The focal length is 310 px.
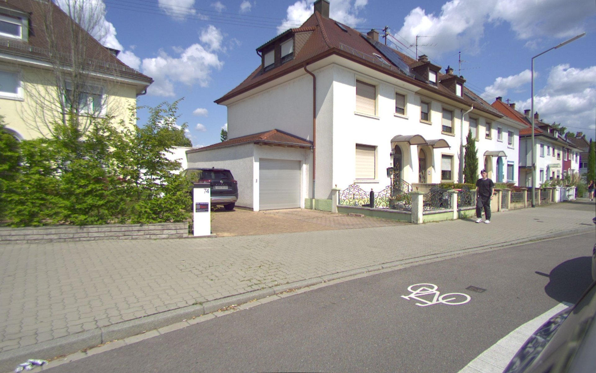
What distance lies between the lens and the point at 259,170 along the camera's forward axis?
12654mm

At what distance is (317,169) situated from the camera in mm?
13538

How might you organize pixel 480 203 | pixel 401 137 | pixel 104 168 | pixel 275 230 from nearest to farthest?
pixel 104 168
pixel 275 230
pixel 480 203
pixel 401 137

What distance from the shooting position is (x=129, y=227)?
644 cm

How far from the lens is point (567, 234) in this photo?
9183 mm

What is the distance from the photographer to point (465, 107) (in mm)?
20579

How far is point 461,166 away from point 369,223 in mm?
14186

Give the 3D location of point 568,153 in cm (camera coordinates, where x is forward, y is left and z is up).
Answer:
(4268, -3797, 399)

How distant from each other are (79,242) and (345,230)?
603 centimetres

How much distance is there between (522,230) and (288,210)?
8007mm

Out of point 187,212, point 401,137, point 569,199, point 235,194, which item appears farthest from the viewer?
point 569,199

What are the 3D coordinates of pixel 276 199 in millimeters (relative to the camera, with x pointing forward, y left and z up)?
(13408, 746, -670)

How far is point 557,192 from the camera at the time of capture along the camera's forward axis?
21.2m

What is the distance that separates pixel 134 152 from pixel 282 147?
7.13m

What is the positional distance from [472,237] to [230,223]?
6.69m

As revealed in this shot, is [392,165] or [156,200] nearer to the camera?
[156,200]

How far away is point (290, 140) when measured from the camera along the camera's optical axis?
1323 cm

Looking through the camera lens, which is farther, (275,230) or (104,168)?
(275,230)

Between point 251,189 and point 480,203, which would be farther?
point 251,189

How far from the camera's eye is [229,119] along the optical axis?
19.9m

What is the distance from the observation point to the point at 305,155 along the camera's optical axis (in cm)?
1417

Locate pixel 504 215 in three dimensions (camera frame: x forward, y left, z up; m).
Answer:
(12.32, -8.43, -1.26)

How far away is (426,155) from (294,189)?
29.6ft
